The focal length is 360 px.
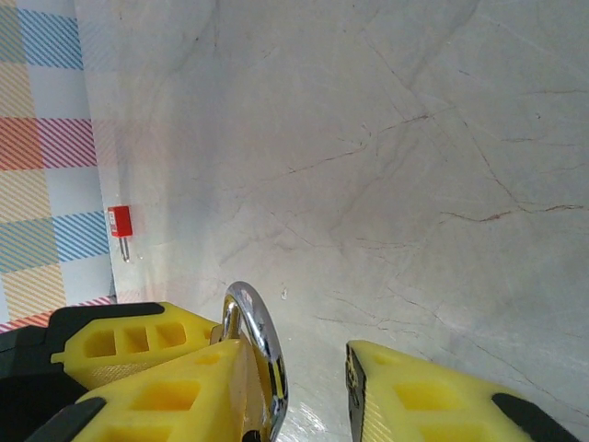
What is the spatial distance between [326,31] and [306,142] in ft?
0.21

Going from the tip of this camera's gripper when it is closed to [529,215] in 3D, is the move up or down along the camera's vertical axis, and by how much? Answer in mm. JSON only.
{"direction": "up", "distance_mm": 38}

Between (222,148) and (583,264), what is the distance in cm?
25.2

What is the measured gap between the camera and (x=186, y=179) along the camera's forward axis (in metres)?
0.37

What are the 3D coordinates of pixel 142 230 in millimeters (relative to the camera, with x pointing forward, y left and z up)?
(498, 204, -12)

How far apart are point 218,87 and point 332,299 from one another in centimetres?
19.1

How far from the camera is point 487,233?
0.15 m

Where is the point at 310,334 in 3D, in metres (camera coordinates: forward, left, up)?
(0.253, -0.014, -0.079)

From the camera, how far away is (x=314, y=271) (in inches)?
9.41

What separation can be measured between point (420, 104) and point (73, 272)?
0.72 meters

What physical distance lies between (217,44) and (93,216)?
54.2 cm

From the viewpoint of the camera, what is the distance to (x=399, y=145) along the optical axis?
0.579 feet

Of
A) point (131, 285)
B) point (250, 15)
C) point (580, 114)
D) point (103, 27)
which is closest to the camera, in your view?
point (580, 114)

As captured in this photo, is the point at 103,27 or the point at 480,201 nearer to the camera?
the point at 480,201

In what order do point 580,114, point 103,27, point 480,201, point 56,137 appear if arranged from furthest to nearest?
point 56,137
point 103,27
point 480,201
point 580,114

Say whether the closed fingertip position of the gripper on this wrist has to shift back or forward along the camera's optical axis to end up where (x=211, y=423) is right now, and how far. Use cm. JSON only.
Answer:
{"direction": "back", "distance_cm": 3.3}

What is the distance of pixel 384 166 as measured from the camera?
0.18 metres

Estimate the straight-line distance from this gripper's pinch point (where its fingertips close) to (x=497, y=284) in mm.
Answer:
105

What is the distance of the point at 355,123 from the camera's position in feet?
0.64

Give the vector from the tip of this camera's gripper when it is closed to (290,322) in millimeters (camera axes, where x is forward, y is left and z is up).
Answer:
(175, 1, -39)

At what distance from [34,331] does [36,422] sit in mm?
33

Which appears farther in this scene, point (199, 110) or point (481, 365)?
point (199, 110)

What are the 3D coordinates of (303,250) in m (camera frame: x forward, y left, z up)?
(0.244, -0.009, -0.019)

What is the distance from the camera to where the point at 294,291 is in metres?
0.26

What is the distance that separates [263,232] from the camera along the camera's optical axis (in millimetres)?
276

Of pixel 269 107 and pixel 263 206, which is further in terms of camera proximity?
pixel 263 206

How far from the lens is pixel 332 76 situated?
0.20 m
